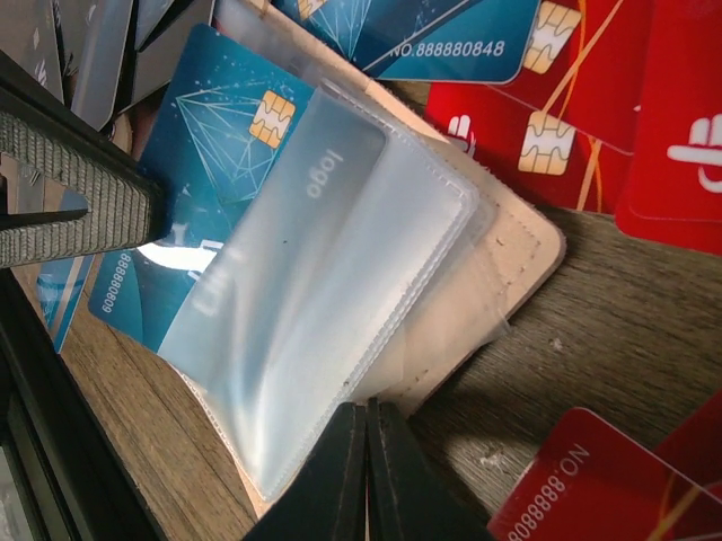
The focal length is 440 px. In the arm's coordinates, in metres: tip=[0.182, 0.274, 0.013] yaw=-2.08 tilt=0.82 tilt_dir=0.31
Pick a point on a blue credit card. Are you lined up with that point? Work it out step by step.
Blue credit card: at (231, 109)
Spot straight below the gripper: (379, 424)
Offset right in the picture ≈ -0.026 m
Offset up in the picture ≈ 0.073 m
Picture right, in the arm's axes = (cos(yaw), sin(yaw)) = (cos(-2.08), sin(-2.08)) = (-0.487, -0.873)
Picture up, in the arm's axes = (-sin(yaw), cos(yaw)) = (0.873, -0.487)
Move = offset right × picture right + offset up × picture up = -0.026 × (-0.487, -0.873) + 0.073 × (0.873, -0.487) = (0.076, -0.013) m
New position = tip + move = (0.182, 0.274) + (0.076, -0.013) = (0.258, 0.261) m
Distance to move = √(0.076² + (-0.013)²) = 0.077 m
Lined up (within 0.02 m)? 0.077 ≥ 0.02, so no
